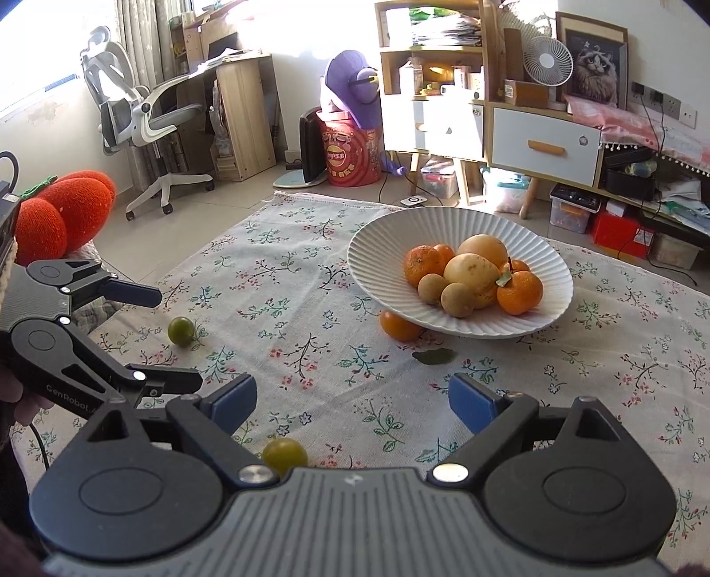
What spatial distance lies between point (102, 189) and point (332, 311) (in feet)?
1.401

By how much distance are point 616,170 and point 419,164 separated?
2.458 feet

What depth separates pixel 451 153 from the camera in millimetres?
1044

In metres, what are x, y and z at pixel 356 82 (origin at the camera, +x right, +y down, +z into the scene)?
(0.015, -0.833, 1.064)

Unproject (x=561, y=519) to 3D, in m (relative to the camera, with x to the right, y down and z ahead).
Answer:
(0.036, 0.037, 0.038)

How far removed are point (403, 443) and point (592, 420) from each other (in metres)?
0.151

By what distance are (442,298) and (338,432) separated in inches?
5.00

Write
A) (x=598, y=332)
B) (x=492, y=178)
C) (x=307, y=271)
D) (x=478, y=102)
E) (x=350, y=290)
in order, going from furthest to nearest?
1. (x=492, y=178)
2. (x=478, y=102)
3. (x=307, y=271)
4. (x=350, y=290)
5. (x=598, y=332)

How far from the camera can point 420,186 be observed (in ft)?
4.098

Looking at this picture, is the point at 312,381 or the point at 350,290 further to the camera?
the point at 350,290

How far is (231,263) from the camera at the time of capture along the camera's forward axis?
0.391 meters

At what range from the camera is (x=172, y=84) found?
1.264 metres

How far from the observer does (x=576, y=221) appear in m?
0.943

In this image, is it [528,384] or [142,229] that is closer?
[528,384]

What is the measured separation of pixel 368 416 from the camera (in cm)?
22.3

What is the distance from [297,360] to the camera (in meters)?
0.270

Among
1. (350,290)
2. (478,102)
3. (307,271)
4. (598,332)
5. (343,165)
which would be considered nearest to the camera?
(598,332)

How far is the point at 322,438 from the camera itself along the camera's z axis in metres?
0.213

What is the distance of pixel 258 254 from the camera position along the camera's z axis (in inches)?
15.54

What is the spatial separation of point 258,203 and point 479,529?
1.516m

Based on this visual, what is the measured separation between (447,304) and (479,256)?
5.4cm

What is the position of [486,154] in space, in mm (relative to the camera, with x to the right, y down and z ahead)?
(455, -496, 974)

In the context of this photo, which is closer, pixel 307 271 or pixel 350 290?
pixel 350 290
